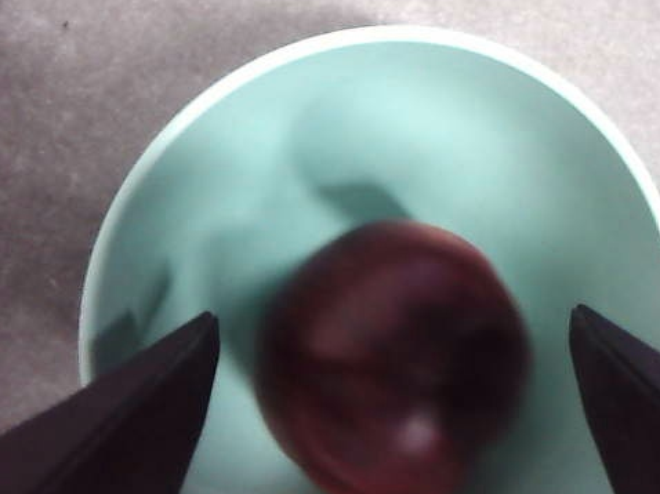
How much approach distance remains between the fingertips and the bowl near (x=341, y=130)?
Estimated 5.3 centimeters.
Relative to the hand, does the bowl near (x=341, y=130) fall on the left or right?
Left, no doubt.
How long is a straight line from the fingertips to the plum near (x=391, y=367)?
It measures 0.8 centimeters.
